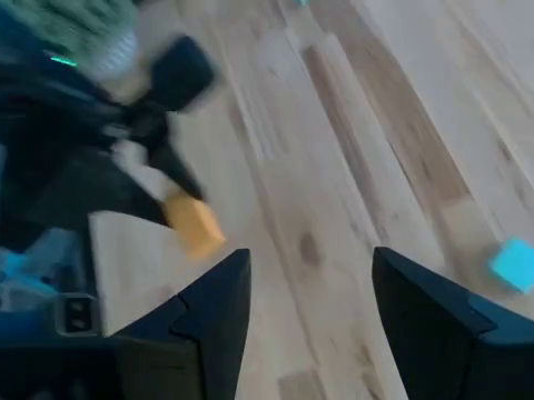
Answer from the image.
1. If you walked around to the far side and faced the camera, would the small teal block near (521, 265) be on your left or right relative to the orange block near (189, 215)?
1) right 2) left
2
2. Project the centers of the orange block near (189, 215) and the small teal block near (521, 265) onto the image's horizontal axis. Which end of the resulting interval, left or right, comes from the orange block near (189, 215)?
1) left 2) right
1
